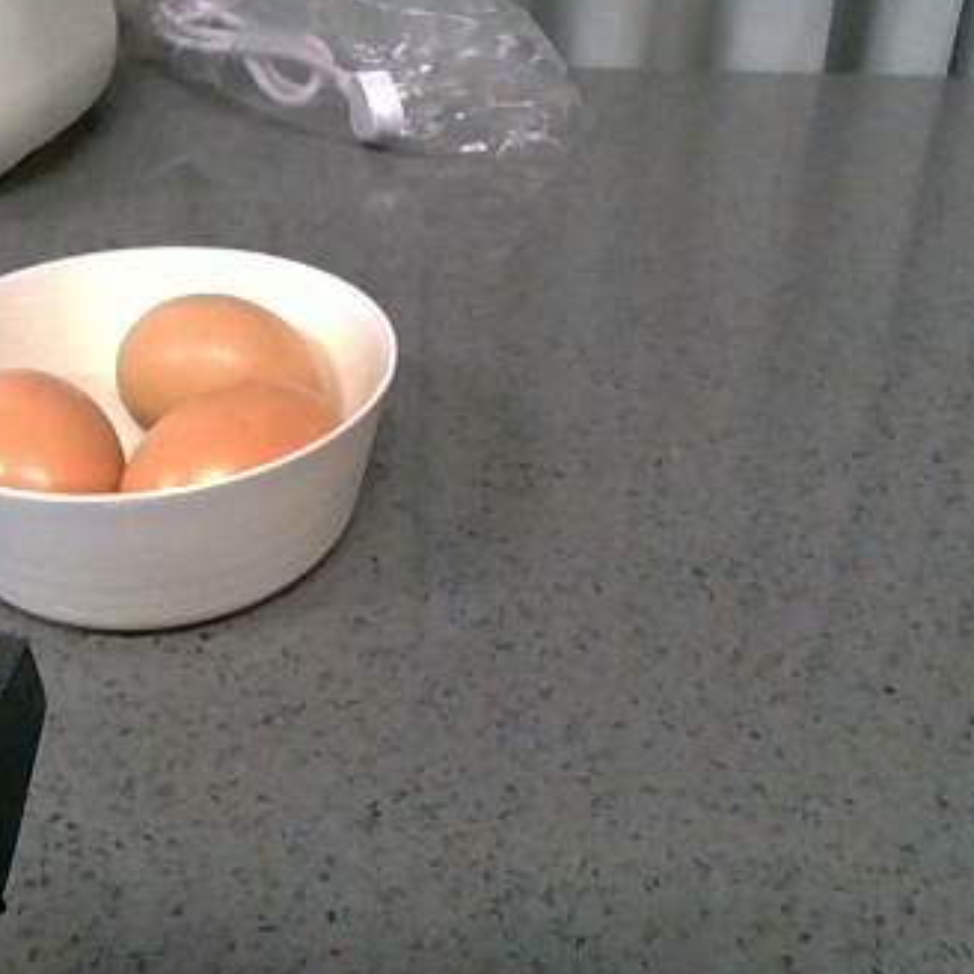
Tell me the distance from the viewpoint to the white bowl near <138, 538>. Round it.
9 inches

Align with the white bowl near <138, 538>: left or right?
left

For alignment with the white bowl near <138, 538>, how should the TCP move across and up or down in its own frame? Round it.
2 inches to the left and 3 inches down

